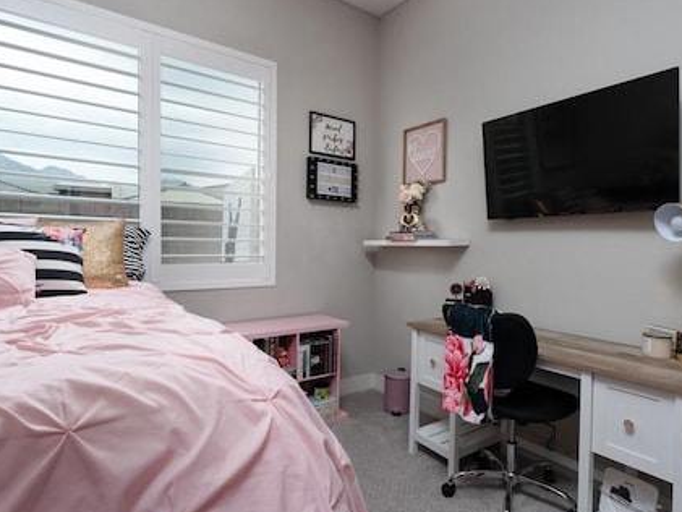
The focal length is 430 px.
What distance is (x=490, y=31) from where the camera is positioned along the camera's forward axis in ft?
8.32

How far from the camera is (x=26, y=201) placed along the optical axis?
233cm

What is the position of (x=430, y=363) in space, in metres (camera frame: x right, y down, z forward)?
(0.49, 0.58, 2.27)

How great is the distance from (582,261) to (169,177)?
2391 millimetres

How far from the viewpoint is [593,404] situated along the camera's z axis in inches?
60.7

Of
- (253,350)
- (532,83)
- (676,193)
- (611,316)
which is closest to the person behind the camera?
(253,350)

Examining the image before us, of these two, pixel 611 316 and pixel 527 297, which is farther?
pixel 527 297

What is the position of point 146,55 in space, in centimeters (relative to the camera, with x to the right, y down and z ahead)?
(-110, -115, 260)

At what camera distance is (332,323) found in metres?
2.93

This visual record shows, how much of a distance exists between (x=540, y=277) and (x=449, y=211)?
79 cm

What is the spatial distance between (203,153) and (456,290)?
181 centimetres

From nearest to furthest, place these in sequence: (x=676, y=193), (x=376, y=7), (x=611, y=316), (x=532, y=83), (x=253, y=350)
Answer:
(x=253, y=350) < (x=676, y=193) < (x=611, y=316) < (x=532, y=83) < (x=376, y=7)

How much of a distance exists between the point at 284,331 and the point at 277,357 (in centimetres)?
20

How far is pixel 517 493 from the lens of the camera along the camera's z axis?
197 centimetres

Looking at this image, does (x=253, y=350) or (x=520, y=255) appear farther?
(x=520, y=255)

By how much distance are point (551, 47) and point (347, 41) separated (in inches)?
65.2

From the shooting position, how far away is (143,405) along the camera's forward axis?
0.80 meters

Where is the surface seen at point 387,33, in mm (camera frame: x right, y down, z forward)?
(390, -1760, 3386)

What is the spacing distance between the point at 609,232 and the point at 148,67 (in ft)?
8.76

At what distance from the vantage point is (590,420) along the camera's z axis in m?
1.55

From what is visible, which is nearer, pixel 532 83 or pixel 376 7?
pixel 532 83

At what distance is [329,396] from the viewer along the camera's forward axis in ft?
9.58

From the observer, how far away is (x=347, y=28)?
335 cm
